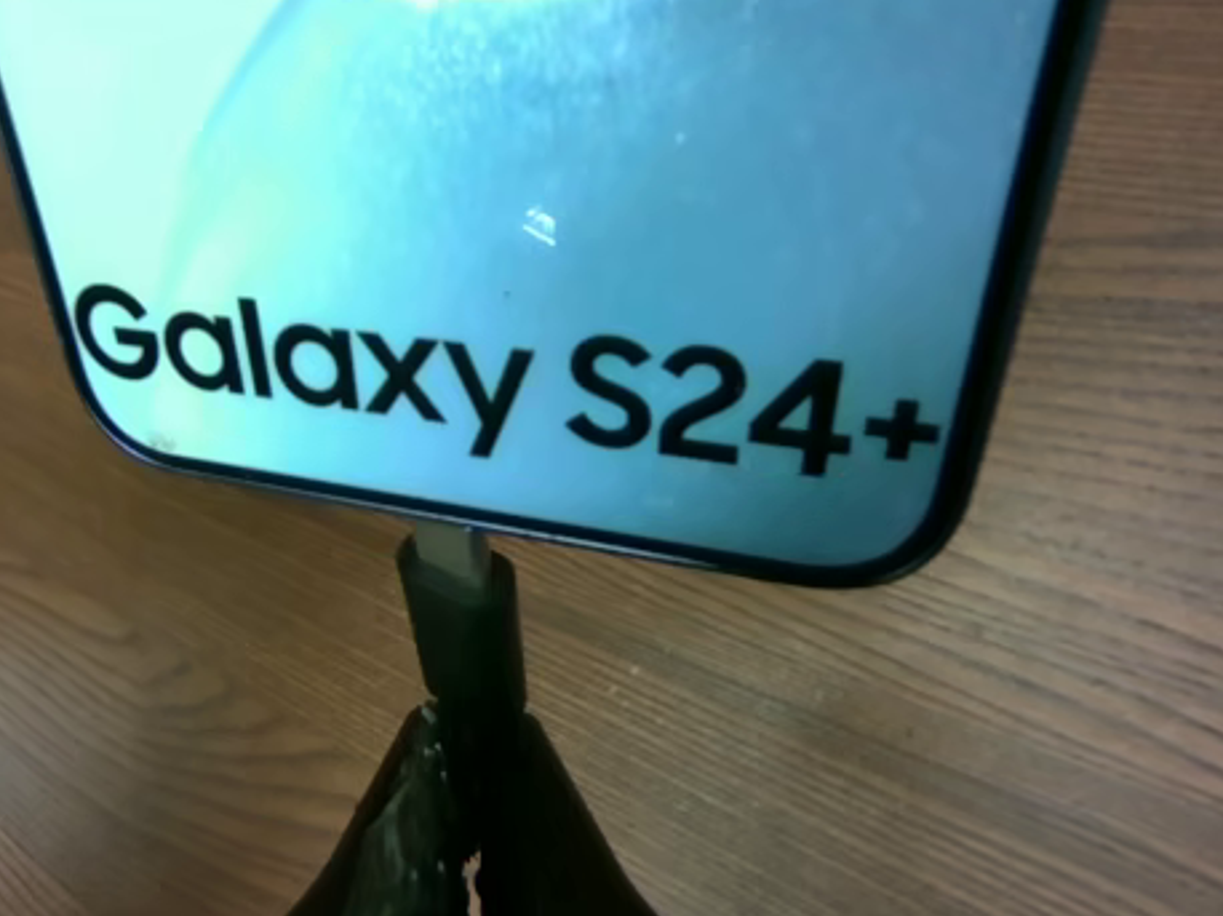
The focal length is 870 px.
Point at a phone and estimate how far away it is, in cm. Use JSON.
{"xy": [535, 241], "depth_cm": 6.0}
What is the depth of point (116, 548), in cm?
45.0
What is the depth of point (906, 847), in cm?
27.0
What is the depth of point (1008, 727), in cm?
26.7
